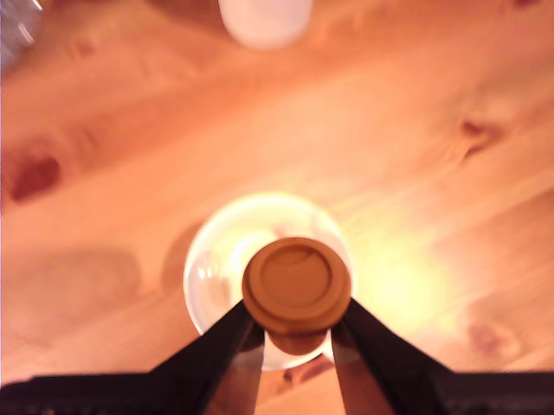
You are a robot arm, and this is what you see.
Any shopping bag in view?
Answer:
No.
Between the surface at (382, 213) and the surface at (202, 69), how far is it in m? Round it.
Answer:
0.16 m.
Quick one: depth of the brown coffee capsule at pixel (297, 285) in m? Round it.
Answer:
0.09 m.
